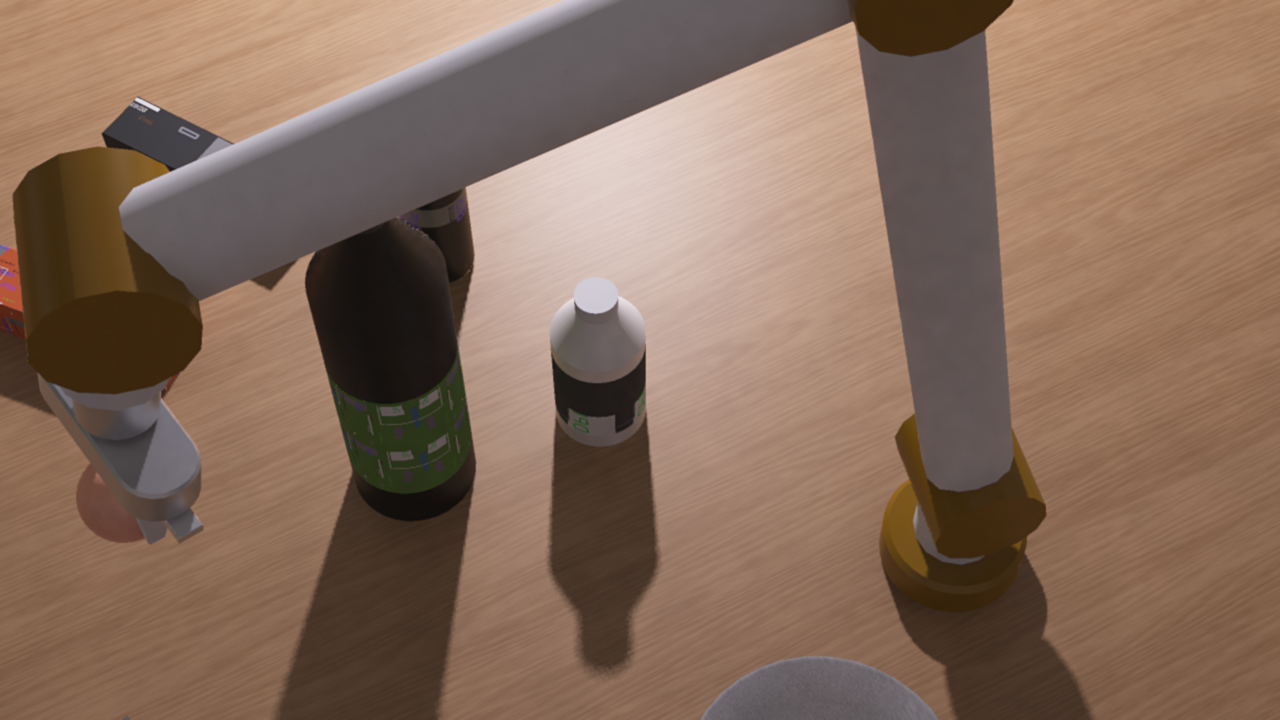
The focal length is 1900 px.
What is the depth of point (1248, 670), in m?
1.277
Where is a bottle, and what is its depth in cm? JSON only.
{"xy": [599, 365], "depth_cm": 129.4}
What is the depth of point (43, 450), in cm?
137.9
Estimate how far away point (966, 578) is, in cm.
127.7
